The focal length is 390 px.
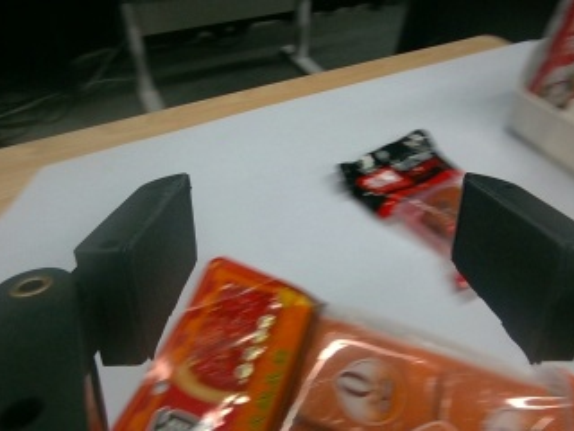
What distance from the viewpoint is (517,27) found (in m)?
1.226

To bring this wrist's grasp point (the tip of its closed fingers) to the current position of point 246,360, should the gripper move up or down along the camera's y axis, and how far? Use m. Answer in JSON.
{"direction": "down", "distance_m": 0.092}

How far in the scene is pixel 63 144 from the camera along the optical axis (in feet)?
1.321

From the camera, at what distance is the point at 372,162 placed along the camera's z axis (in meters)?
0.365

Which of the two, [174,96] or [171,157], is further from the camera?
[174,96]

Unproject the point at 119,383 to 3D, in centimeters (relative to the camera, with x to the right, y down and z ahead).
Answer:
(-9.9, 9.9, 23.2)

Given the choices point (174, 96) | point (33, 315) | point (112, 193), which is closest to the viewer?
point (33, 315)

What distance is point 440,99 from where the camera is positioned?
1.560 ft

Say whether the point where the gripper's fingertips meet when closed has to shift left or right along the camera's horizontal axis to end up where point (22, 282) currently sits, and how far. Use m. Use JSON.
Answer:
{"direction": "left", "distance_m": 0.056}

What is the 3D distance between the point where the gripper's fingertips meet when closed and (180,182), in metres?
0.037

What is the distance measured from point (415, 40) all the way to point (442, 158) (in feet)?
4.449

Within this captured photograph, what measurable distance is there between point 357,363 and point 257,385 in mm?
59

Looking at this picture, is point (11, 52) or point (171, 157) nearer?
point (171, 157)

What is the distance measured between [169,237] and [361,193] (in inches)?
10.46

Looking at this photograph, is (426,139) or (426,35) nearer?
(426,139)

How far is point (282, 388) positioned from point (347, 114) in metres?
0.318

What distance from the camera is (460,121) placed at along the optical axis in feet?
1.451

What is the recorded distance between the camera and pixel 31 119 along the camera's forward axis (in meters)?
1.578

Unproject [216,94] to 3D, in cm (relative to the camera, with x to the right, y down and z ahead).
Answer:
(-31.7, -54.5, 176.3)

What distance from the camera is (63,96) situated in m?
1.702

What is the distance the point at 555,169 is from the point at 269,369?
353 mm

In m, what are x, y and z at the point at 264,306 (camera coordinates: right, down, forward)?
(-0.015, 0.061, 0.262)

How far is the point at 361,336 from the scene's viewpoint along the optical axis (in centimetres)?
24.2

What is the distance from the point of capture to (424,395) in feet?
0.698

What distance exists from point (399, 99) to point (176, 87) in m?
1.532

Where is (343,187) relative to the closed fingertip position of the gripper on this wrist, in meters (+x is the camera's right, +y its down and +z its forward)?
(0.043, -0.021, 0.249)

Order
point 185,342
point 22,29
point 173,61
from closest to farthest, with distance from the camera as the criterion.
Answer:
point 185,342, point 22,29, point 173,61
